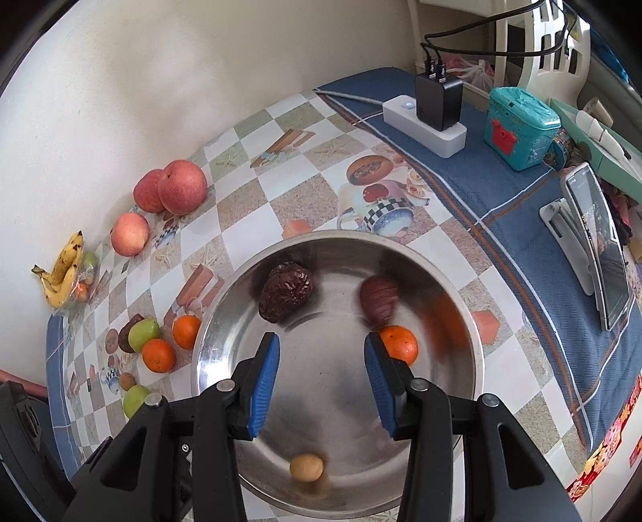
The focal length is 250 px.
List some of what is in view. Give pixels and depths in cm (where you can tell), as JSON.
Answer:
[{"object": "small tan fruit", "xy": [306, 466], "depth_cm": 15.1}, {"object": "dark wrinkled fruit", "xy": [285, 290], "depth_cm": 19.9}, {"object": "propped phone", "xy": [598, 241]}, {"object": "small orange", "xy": [399, 345], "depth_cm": 15.9}, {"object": "teal box", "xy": [520, 128]}, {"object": "white power strip", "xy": [425, 128], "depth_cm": 23.5}]

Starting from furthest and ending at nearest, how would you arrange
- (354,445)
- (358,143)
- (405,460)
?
(358,143)
(354,445)
(405,460)

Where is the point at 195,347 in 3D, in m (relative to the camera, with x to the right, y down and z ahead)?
(-0.114, 0.065, 0.199)

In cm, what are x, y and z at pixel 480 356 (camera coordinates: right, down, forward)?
(11.0, 5.5, 13.6)

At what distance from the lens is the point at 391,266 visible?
0.193m

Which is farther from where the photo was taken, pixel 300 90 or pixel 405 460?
pixel 300 90

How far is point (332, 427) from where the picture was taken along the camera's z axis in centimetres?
17.6

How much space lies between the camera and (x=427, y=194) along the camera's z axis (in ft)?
0.734

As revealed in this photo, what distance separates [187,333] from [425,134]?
1.128 ft

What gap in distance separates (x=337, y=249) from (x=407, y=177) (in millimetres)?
114

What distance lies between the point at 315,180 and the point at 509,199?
0.724 ft

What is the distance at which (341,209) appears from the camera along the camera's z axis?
243 millimetres

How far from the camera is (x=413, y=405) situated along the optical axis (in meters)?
0.070

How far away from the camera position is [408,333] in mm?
165

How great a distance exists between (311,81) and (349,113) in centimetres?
15.2

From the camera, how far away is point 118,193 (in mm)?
366

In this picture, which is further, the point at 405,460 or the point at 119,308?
the point at 119,308

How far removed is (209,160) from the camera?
0.362 meters
